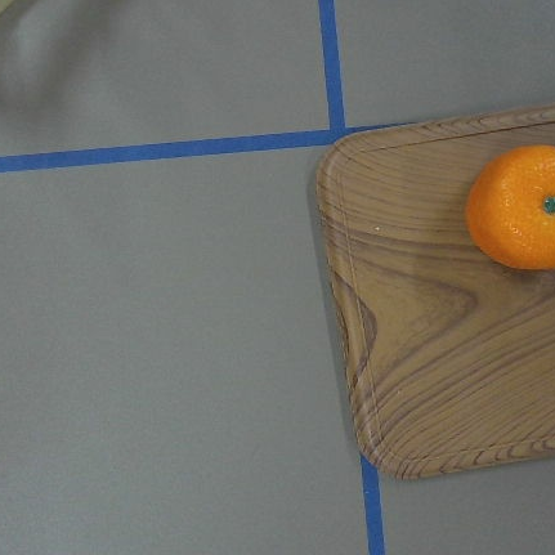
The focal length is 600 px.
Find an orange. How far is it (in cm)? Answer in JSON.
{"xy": [532, 209], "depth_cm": 32.2}
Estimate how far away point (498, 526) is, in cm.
37.3
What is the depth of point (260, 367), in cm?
37.5
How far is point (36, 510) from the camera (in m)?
0.368
